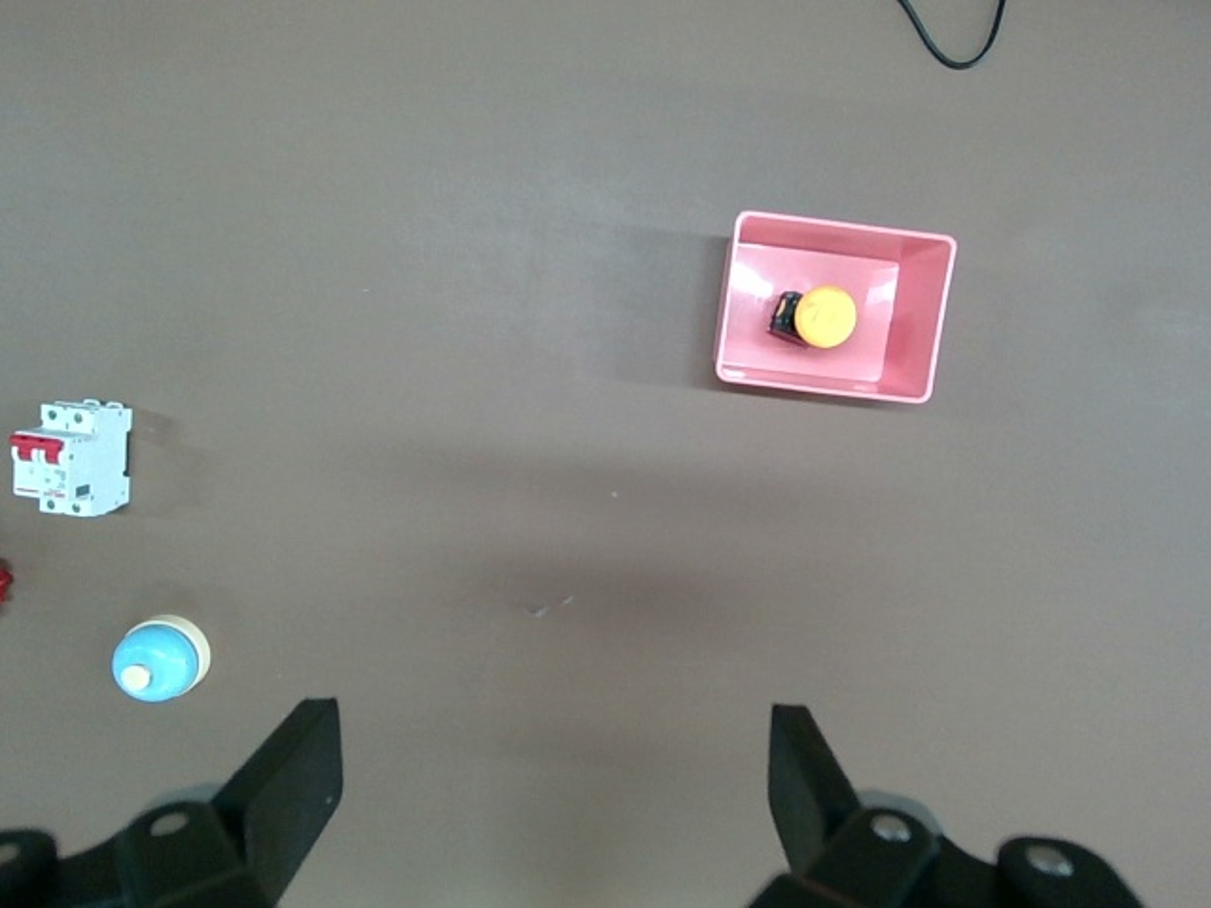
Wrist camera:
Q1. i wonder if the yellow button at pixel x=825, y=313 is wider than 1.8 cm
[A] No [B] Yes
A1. B

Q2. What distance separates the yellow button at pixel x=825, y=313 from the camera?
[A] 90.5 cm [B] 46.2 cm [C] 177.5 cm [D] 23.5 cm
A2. B

